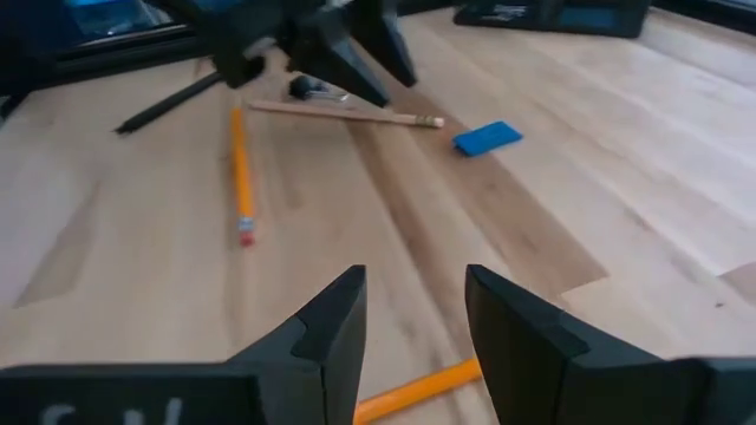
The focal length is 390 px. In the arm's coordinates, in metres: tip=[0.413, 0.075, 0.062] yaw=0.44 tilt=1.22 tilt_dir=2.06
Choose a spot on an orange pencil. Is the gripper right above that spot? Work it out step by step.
Orange pencil: pixel (416, 393)
Going straight down, the gripper lands at: (438, 386)
Offset right in the image ≈ -0.008 m
Offset up in the image ≈ -0.002 m
Image right, in the arm's axes = (cos(yaw), sin(yaw)) = (cos(0.44), sin(0.44)) = (0.905, 0.426)
Image up, in the arm's axes = (-sin(yaw), cos(yaw)) = (-0.426, 0.905)
Move = offset right × image right + offset up × image up = -0.008 × (0.905, 0.426) + (-0.002) × (-0.426, 0.905) = (-0.006, -0.005) m
Goal = tip + move = (0.413, 0.075) + (-0.006, -0.005) = (0.407, 0.070) m
Distance to move = √((-0.006)² + (-0.005)²) = 0.008 m
Lined up (within 0.02 m)? 0.008 < 0.02, so yes
